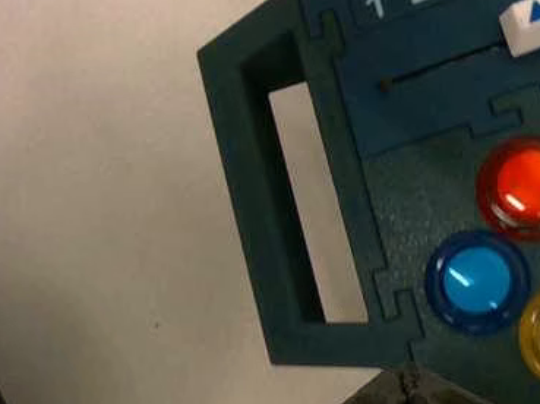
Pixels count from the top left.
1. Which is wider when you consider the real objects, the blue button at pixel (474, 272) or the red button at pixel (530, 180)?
the red button
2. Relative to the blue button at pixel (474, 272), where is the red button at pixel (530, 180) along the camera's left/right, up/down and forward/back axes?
right by 1 inch, up by 1 inch and back by 0 inches
